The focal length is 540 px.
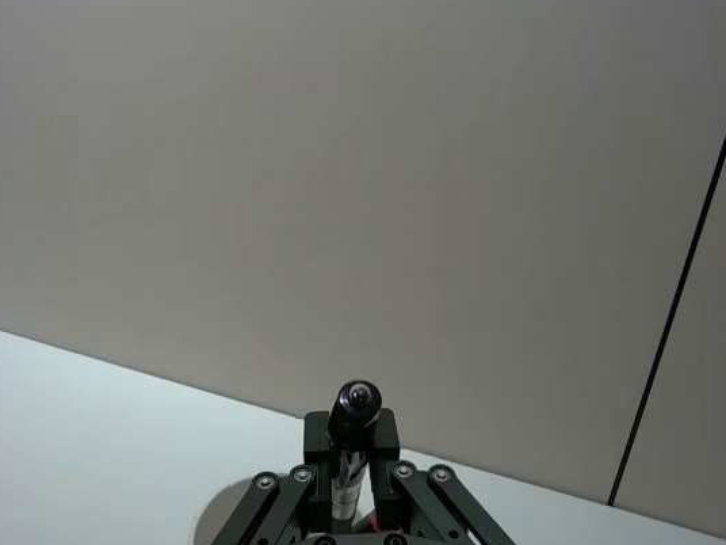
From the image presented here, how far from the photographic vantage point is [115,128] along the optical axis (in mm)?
487

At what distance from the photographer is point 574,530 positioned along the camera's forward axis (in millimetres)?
430

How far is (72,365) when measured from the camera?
567 millimetres

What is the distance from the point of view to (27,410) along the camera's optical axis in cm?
48.9

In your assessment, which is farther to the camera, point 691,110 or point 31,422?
point 31,422

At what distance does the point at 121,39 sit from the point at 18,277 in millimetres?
308

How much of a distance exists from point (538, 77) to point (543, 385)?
24.0 centimetres

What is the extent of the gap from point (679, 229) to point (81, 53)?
0.51m

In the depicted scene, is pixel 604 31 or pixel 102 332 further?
pixel 102 332

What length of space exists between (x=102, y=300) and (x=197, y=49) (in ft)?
0.94

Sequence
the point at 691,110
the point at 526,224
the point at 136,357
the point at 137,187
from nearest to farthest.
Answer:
the point at 691,110
the point at 526,224
the point at 137,187
the point at 136,357

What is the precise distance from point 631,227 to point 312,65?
0.873ft

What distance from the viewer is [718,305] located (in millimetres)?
384

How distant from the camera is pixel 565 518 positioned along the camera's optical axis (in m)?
0.44

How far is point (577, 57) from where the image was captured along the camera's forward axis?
1.182 ft

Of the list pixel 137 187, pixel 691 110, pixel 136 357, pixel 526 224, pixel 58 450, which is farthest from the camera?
pixel 136 357

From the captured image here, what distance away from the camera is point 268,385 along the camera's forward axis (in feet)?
1.75

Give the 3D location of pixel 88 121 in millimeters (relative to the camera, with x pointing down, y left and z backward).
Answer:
(-144, 262, -493)

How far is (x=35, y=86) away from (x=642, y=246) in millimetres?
552

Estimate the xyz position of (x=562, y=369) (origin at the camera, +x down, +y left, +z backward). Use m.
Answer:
(0.078, -0.159, -0.434)

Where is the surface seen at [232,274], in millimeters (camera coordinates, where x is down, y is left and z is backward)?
(2, 125, -503)

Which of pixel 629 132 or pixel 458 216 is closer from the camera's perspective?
pixel 629 132

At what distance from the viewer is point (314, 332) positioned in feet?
1.63
